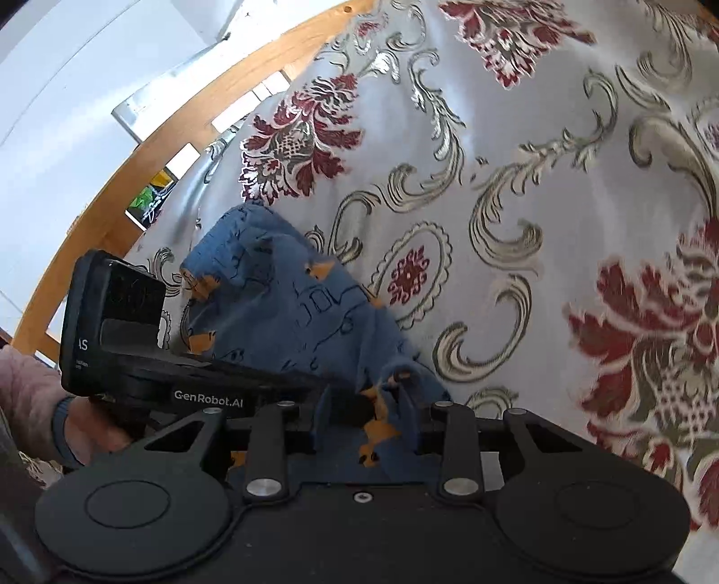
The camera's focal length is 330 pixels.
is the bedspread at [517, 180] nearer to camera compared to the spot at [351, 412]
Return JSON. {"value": false}
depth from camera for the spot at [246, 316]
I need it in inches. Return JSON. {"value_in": 11.0}
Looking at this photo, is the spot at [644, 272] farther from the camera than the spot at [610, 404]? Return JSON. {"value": true}
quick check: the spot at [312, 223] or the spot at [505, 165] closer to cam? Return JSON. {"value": "spot at [505, 165]"}
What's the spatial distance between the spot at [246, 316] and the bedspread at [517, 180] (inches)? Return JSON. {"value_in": 9.6}
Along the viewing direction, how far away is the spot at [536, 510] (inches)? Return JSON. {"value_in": 1.7}
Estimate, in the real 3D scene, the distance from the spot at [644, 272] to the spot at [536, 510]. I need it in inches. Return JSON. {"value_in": 7.0}
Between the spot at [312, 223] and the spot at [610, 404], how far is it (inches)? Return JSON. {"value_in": 10.4}
